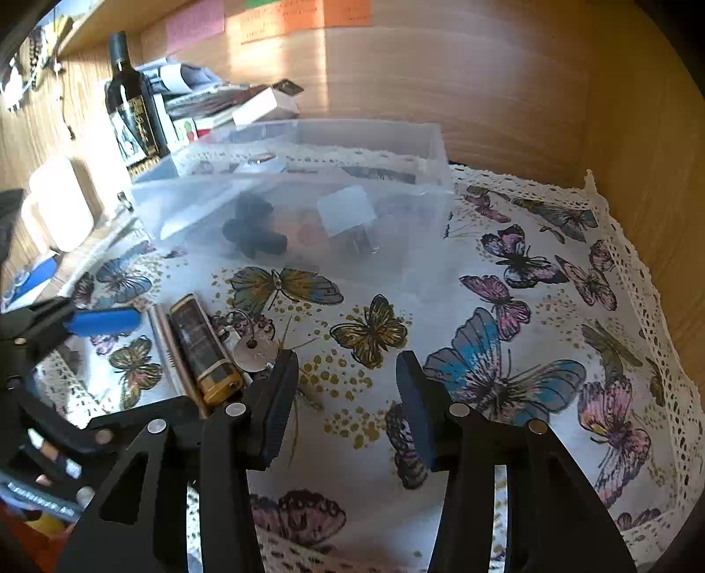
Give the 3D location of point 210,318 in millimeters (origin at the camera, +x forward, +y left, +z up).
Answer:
(158, 87, -17)

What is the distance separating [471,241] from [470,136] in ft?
0.705

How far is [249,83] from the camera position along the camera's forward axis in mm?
321

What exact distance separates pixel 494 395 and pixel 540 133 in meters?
0.362

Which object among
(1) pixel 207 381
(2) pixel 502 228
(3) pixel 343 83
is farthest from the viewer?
(3) pixel 343 83

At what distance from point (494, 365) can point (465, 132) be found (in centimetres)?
32.4

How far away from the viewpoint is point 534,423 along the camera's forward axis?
0.206 ft

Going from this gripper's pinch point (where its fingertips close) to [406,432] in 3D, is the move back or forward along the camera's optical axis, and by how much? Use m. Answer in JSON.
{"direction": "back", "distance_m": 0.019}

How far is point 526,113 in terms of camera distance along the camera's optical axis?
9.69 inches

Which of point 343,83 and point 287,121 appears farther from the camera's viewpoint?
point 343,83

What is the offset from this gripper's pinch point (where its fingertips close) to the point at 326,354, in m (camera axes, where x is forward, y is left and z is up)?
(0.011, 0.011, 0.004)

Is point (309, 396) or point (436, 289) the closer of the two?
point (309, 396)

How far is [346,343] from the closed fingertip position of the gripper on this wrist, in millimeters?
17

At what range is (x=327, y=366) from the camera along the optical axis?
135 mm

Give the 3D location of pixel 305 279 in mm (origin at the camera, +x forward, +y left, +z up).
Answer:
(175, 27, 8)

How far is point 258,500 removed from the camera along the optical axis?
88 mm

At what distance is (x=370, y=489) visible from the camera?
0.092 m

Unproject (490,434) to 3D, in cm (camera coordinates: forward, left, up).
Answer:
(6.2, -4.1, -4.1)

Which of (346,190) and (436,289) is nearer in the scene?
(346,190)

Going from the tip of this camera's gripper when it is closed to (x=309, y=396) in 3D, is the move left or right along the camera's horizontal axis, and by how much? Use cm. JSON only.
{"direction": "left", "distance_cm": 1.9}

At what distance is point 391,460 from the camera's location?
0.101 m

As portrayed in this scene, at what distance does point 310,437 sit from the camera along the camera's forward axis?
0.362 ft

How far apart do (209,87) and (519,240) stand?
46.0 centimetres

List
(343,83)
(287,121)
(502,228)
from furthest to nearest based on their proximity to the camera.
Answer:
(343,83), (287,121), (502,228)

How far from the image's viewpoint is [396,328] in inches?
5.92

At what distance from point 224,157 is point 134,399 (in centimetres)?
31.4

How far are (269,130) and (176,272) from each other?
0.190m
